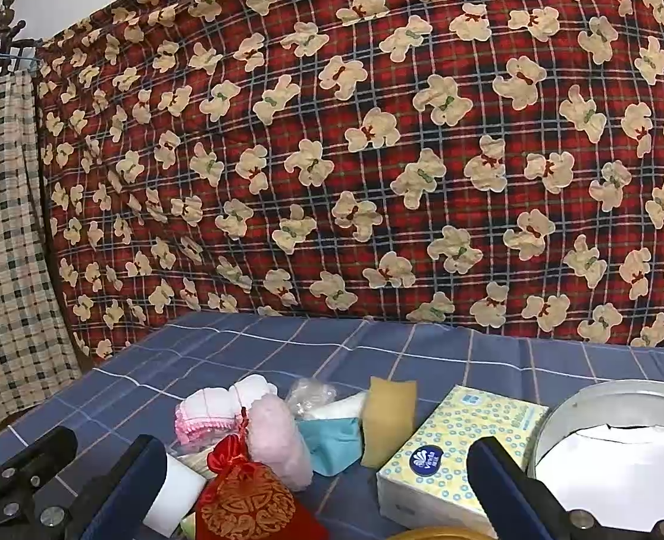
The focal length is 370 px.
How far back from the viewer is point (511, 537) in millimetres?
66

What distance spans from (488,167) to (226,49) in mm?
463

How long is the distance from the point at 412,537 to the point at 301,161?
0.483m

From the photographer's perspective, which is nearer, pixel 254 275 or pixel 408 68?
pixel 408 68

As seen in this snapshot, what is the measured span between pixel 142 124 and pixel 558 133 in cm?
70.3

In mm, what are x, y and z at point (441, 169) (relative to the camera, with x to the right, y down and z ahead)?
(145, -138, 462)

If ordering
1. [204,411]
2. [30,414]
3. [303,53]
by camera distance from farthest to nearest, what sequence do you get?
[303,53], [30,414], [204,411]

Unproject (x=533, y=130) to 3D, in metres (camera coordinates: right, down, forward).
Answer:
(0.262, -0.194, 0.406)

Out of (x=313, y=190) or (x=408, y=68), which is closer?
(x=408, y=68)

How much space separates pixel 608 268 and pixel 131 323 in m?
1.000

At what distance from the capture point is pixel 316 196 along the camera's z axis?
1.747ft

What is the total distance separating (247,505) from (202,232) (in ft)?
1.738

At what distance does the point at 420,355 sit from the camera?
18.33 inches

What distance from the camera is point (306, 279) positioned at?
592 millimetres

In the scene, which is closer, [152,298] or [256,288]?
[256,288]

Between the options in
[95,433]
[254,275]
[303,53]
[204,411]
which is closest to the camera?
[204,411]

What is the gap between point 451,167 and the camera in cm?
45.7

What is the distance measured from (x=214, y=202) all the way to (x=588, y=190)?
580 millimetres

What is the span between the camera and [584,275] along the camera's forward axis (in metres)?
0.443

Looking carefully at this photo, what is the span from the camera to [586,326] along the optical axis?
0.458m

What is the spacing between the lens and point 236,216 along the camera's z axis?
59.3 cm

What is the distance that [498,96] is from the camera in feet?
1.325

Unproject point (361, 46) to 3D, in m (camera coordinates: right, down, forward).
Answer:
(0.045, -0.327, 0.457)
